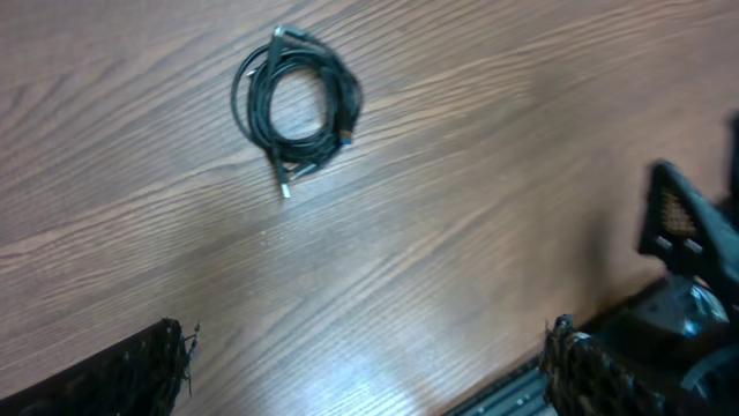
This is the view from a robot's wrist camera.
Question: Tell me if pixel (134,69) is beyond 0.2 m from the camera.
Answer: yes

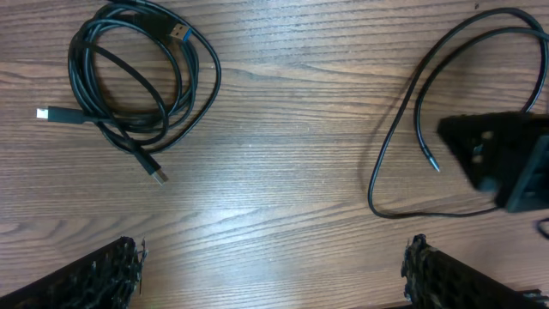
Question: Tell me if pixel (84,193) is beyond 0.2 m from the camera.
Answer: yes

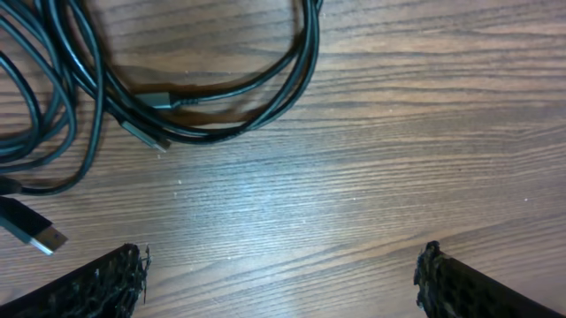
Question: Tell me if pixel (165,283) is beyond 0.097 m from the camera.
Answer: yes

